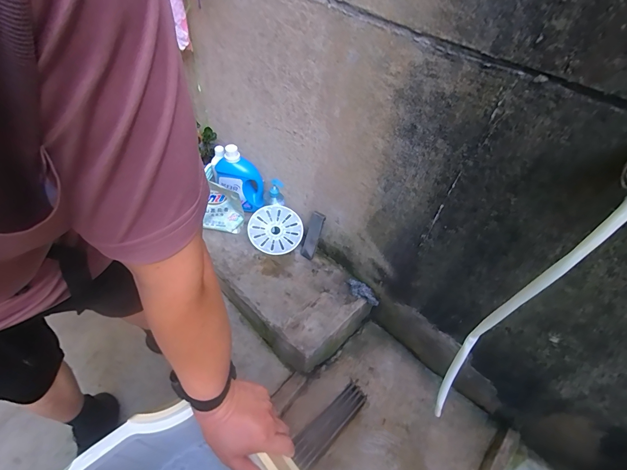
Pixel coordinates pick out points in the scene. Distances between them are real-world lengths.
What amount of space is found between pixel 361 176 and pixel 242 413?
71.1 cm

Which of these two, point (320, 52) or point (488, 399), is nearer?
point (320, 52)

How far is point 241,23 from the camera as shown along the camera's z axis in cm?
94.3

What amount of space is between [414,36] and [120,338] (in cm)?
128.8

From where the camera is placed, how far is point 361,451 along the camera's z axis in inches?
39.68

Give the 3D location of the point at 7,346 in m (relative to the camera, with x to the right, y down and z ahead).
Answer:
(-0.484, 0.176, 0.501)

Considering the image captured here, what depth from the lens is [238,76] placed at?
108.5 centimetres

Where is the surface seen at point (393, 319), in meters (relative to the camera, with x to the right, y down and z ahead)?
(0.298, 0.316, 1.185)

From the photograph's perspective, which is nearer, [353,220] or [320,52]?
[320,52]

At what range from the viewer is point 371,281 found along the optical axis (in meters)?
1.155

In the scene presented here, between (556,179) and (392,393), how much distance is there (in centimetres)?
84.7

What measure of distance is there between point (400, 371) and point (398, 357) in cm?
4.7

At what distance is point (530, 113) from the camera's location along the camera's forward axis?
0.590 m

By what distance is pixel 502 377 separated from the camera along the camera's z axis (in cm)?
95.2

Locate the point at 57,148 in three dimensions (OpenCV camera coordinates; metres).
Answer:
(-0.146, -0.050, 0.181)

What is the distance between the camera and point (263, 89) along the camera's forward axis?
1038 millimetres

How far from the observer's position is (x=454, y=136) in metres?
0.715

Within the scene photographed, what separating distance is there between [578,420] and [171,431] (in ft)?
3.307

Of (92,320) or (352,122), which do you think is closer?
(352,122)

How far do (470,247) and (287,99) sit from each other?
0.687m

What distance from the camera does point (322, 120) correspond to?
0.937 meters

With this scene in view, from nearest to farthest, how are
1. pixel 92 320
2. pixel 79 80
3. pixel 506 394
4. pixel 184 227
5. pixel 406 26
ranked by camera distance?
pixel 79 80
pixel 184 227
pixel 406 26
pixel 506 394
pixel 92 320

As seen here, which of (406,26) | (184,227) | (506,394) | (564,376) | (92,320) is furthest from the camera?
(92,320)
